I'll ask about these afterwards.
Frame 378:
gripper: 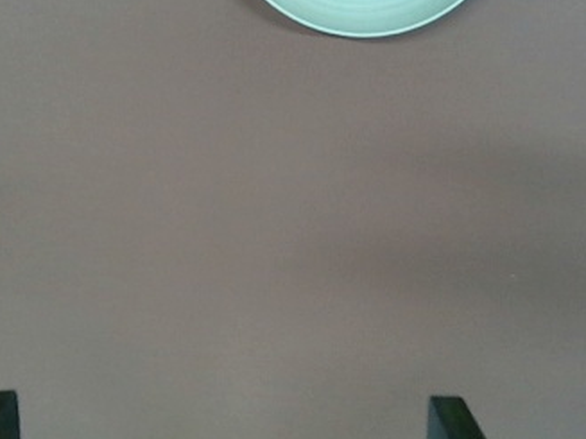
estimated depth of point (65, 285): 61.6 cm.
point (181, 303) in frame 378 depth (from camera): 62.5 cm.
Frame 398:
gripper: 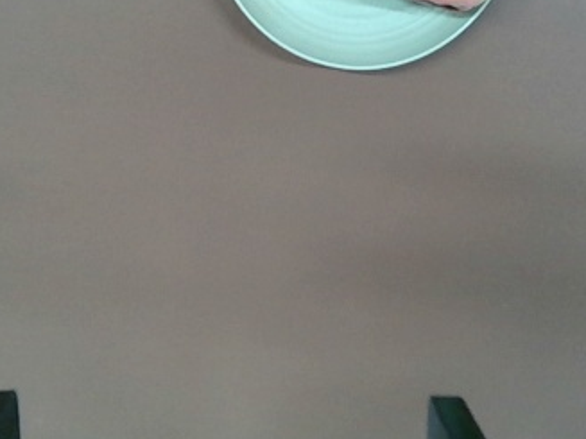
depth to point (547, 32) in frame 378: 54.1 cm.
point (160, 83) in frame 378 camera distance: 55.0 cm.
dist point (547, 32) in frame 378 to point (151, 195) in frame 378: 34.8 cm.
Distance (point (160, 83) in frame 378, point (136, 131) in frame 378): 4.6 cm.
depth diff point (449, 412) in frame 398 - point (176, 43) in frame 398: -39.9 cm.
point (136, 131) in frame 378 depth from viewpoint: 56.5 cm.
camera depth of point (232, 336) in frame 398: 63.4 cm.
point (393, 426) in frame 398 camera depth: 66.9 cm.
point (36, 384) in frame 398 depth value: 65.0 cm.
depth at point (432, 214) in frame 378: 59.6 cm.
